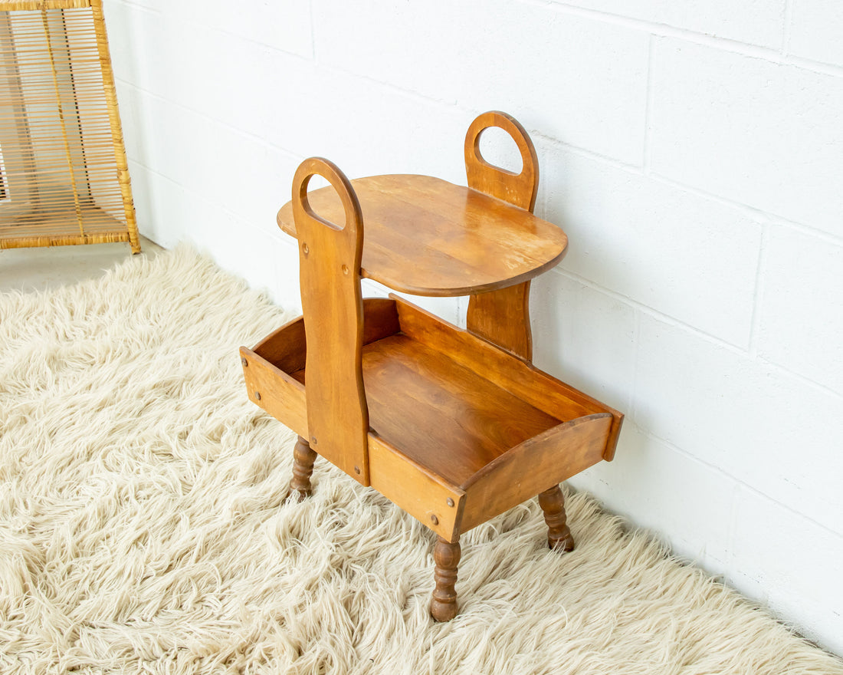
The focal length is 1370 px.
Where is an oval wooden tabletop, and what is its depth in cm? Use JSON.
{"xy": [439, 235], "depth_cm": 170.5}
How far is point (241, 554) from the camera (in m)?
1.855
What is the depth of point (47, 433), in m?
2.094
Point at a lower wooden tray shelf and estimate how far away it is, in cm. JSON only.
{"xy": [446, 415], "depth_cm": 183.6}
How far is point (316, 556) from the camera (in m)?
1.838
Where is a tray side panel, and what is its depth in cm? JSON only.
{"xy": [499, 365], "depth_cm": 187.8}
